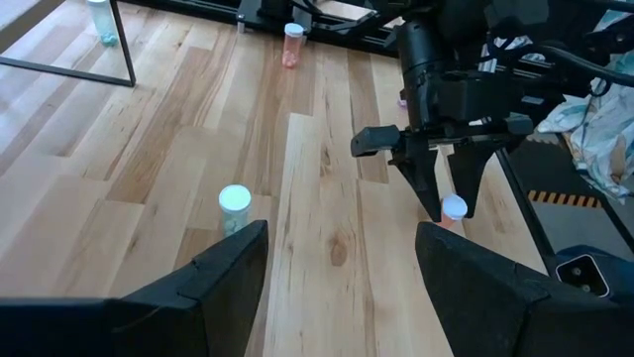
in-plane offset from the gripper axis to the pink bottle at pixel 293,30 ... left 4.9 cm / up 10.3 cm
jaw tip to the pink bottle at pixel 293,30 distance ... 42.9 cm
